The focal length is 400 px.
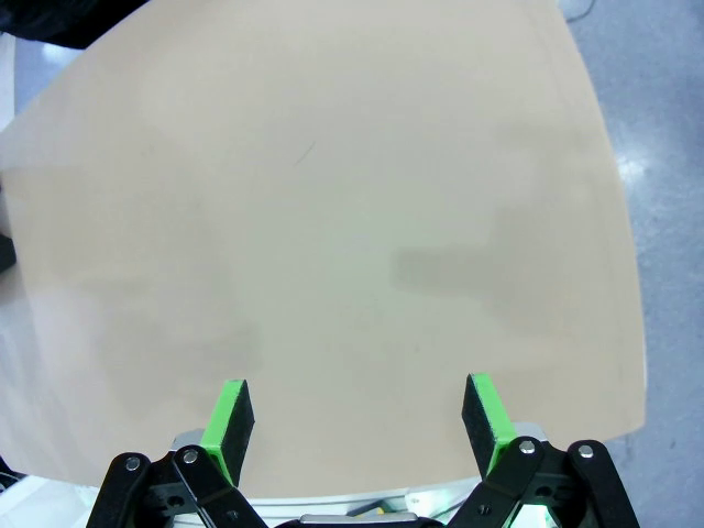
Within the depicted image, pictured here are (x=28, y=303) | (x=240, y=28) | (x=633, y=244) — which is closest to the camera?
(x=633, y=244)

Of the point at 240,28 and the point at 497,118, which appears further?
the point at 240,28

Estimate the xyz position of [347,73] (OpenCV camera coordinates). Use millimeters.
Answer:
(-4, -170, 314)

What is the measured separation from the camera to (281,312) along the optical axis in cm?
36.5

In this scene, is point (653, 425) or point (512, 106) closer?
point (512, 106)

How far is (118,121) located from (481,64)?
37.4 centimetres

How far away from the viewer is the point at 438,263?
32.8 centimetres

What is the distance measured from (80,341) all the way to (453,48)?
0.542 m

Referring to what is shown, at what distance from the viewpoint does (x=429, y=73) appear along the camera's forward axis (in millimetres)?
300

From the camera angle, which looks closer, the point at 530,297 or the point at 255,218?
the point at 530,297

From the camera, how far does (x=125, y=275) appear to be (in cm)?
39.8

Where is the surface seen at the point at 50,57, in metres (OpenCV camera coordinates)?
(-1.053, -0.746, 0.953)

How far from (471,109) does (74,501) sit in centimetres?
106.1

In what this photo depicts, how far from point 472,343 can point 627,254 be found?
6.37 inches

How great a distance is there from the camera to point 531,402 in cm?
33.1

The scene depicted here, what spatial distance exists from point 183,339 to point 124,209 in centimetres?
15.6

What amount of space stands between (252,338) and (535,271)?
26.6cm

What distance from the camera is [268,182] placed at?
1.132ft

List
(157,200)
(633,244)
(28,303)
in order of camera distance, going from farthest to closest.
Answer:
(28,303) → (157,200) → (633,244)

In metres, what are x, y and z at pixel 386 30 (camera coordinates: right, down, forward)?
(0.030, -0.208, 0.300)

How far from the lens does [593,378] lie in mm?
315

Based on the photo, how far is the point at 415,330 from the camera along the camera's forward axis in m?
0.342

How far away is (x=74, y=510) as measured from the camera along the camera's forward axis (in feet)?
2.087
